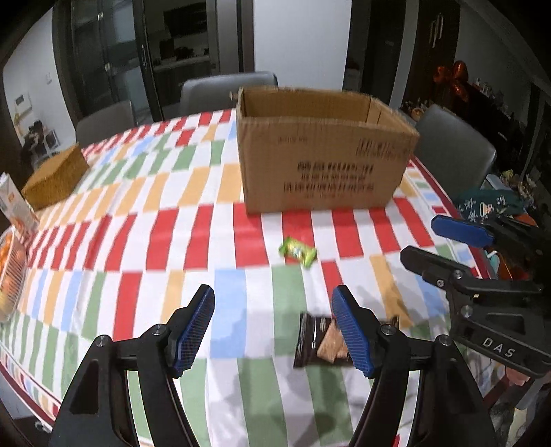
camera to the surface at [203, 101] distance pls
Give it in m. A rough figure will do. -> 0.64 m
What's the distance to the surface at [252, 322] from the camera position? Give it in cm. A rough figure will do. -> 22 cm
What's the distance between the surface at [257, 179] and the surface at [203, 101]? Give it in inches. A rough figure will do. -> 24 in
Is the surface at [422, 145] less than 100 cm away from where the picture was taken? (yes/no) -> yes
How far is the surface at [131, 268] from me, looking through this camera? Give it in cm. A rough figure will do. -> 26 cm
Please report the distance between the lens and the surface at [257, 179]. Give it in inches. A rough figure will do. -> 10 in
